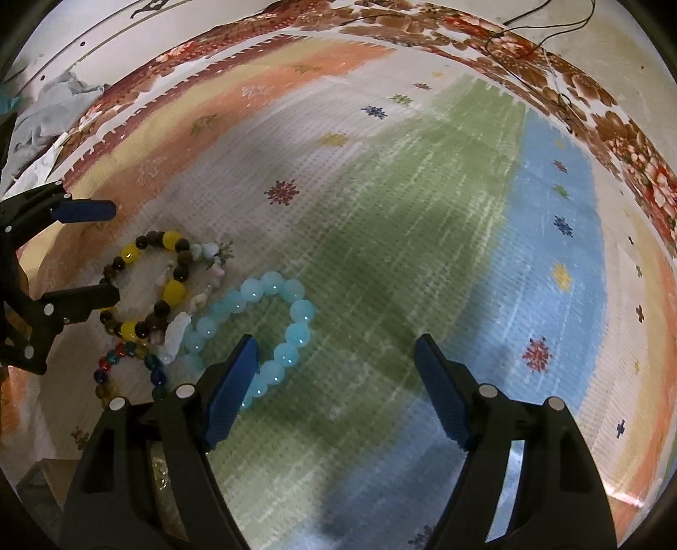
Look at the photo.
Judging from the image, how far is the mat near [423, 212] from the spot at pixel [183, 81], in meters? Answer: Around 0.428 meters
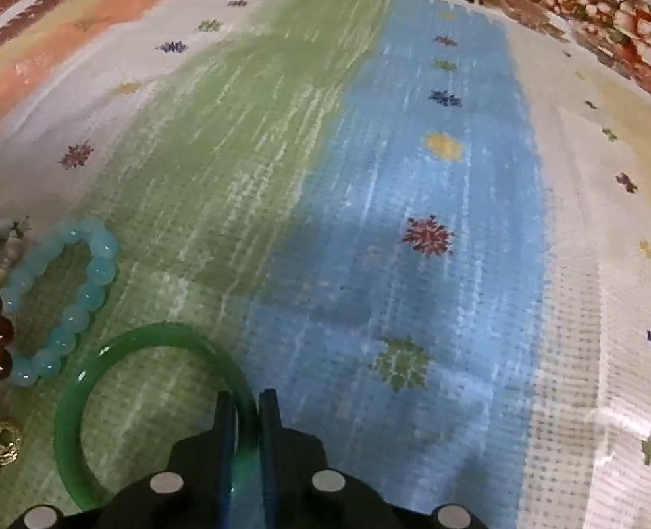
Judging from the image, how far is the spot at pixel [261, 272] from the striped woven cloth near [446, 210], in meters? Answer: Around 0.089 meters
